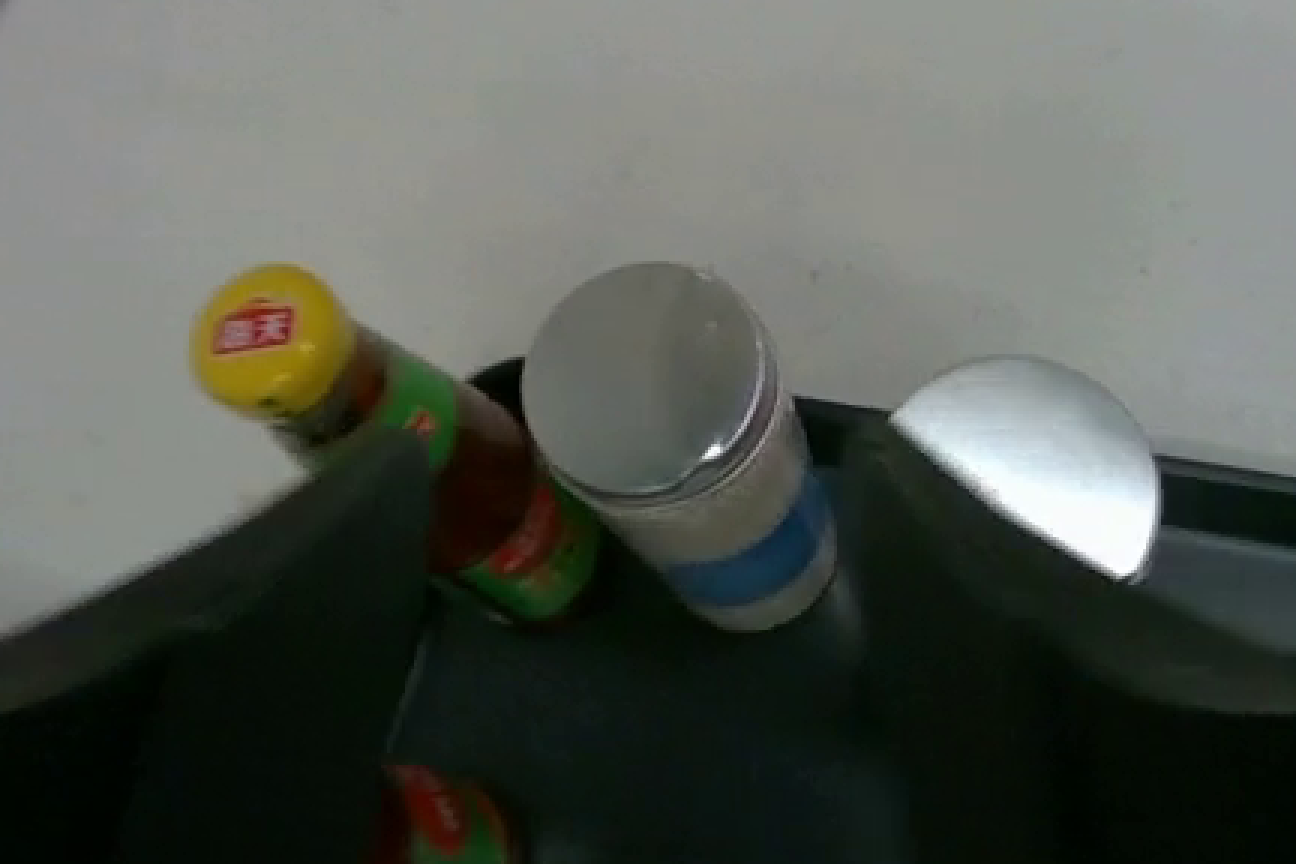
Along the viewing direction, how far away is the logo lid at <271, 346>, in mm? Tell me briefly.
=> Looks like 245 millimeters.
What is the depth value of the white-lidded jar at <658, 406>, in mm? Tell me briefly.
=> That's 264 millimeters.
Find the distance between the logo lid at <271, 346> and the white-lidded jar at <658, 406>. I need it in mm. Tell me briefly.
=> Best guess: 84 millimeters.
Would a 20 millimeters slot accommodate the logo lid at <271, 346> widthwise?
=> no
